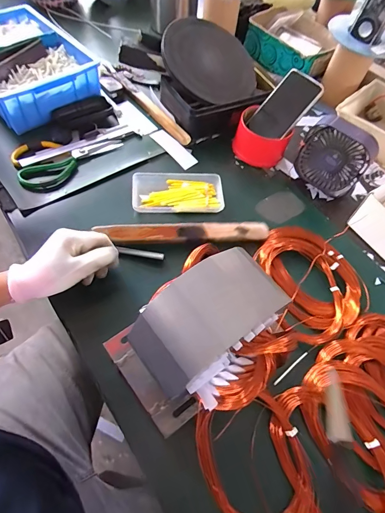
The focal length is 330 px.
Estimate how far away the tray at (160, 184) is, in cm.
56.9
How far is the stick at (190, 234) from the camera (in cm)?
51.8
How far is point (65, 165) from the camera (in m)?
0.58
